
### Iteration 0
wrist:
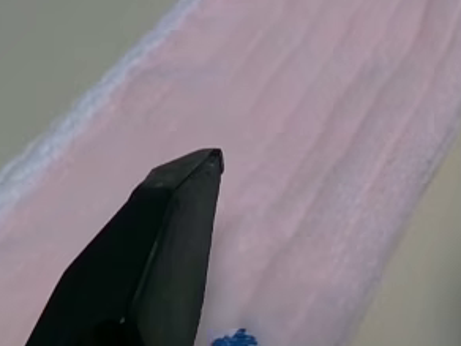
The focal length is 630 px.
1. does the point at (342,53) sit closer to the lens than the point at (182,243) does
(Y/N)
N
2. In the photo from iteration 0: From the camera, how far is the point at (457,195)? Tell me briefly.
18.1 centimeters from the camera.
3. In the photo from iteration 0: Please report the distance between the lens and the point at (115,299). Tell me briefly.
Roughly 8.1 centimeters.

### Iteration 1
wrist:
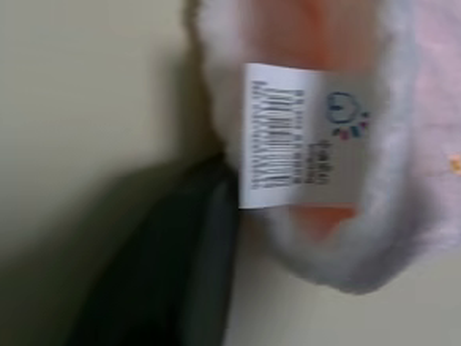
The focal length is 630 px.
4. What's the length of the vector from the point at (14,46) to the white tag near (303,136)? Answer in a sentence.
The distance is about 5.3 centimeters.
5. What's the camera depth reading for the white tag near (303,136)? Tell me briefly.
12.2 centimeters.
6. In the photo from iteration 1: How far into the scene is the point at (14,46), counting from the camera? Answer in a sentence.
It's roughly 10.5 centimeters from the lens.
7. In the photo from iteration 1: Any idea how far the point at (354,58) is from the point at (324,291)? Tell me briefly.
Looks like 6.0 centimeters.
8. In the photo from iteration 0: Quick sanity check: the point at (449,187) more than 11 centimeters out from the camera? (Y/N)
Y
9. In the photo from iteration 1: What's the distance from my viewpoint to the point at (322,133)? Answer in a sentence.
It's about 12.3 centimeters away.
